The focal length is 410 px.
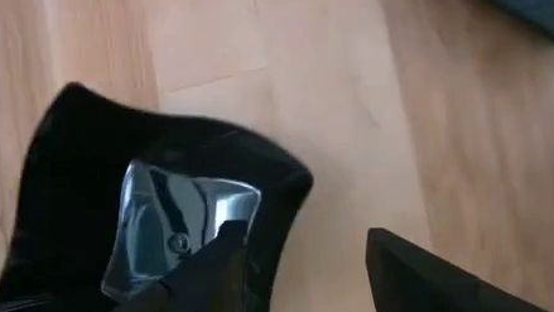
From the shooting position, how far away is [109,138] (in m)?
0.142

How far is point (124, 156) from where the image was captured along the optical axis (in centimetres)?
14.6

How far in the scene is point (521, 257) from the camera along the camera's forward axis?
5.08 inches

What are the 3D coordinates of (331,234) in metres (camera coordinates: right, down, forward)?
(0.019, 0.027, 0.140)

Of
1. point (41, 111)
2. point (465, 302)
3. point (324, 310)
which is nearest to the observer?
point (465, 302)

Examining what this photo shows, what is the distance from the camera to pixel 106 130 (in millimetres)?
141

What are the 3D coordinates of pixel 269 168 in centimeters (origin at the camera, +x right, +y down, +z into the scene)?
(-0.2, 0.4, 11.9)

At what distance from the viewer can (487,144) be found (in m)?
0.134

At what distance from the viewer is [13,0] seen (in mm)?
174

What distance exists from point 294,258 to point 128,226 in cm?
6.3

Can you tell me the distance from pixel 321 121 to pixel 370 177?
2.6 centimetres

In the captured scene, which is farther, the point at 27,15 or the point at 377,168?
the point at 27,15

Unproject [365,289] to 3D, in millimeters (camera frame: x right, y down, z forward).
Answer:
(30, 45, 136)

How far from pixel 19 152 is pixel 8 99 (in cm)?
2.3

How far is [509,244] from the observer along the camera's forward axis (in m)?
0.130

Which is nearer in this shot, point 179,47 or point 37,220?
point 37,220

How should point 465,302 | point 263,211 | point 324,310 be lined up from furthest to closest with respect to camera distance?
1. point 324,310
2. point 263,211
3. point 465,302

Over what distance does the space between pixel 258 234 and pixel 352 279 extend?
4.5 cm

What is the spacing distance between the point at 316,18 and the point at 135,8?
72mm

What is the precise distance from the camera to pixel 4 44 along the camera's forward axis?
0.566 feet

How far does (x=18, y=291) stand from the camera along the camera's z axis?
12.8cm

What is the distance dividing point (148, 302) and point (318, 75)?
104mm
